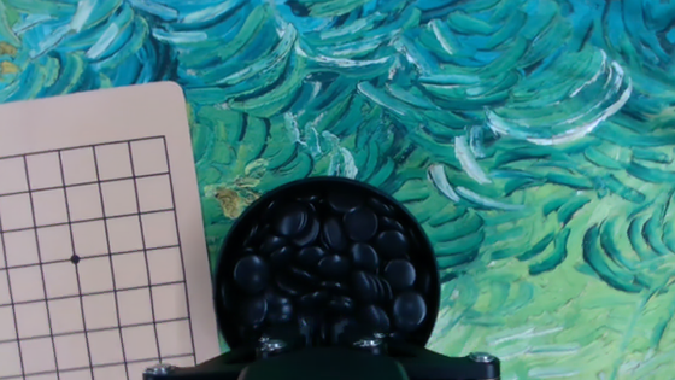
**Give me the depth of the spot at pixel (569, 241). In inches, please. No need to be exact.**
Looks like 14 inches.

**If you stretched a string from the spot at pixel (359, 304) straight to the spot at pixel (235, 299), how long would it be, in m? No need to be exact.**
Close to 0.07 meters.

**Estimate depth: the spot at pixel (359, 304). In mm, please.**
Roughly 321 millimeters from the viewpoint.

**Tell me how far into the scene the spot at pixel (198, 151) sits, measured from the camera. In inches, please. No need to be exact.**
Around 14 inches.

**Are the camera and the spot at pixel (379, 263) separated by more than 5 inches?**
Yes

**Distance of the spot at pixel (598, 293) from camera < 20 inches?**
Yes

